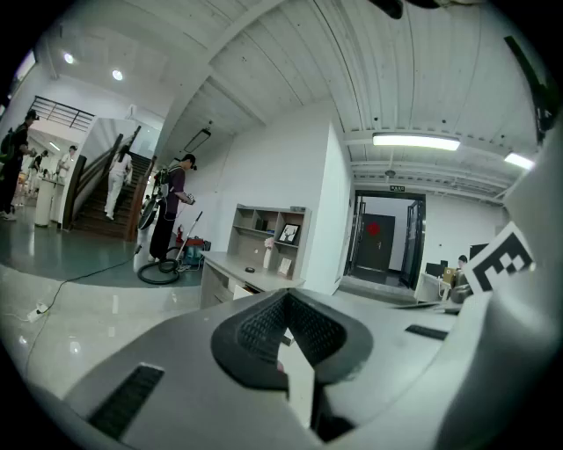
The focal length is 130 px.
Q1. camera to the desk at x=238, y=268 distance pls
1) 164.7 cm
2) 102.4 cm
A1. 2) 102.4 cm

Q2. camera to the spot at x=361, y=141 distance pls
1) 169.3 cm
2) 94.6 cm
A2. 1) 169.3 cm

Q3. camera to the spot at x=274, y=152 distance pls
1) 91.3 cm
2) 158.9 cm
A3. 2) 158.9 cm

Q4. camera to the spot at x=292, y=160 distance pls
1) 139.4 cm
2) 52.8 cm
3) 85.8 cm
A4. 1) 139.4 cm

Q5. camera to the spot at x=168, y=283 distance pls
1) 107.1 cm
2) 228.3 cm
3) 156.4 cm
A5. 1) 107.1 cm

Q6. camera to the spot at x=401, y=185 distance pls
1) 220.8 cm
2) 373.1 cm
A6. 1) 220.8 cm

